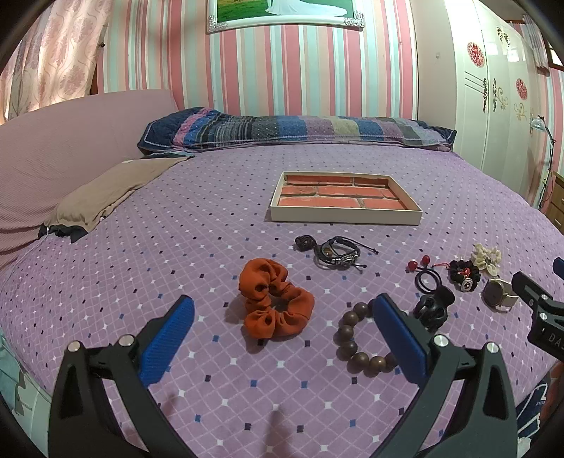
How much depth separates pixel <462, 275> from pixel <281, 181>?

by 13.5 in

depth from camera for pixel <290, 131>

That's 45.9 in.

What's the z-distance of pixel <243, 280> from the camera?

Its depth is about 8.7 in.

Please report the distance between the lens and pixel <359, 239>.

15.0 in.

What's the depth to pixel <274, 321>?

I'd estimate 8.3 in.

Compute the depth of pixel <447, 121> in camera coordinates.

Roughly 44.7 in from the viewpoint.

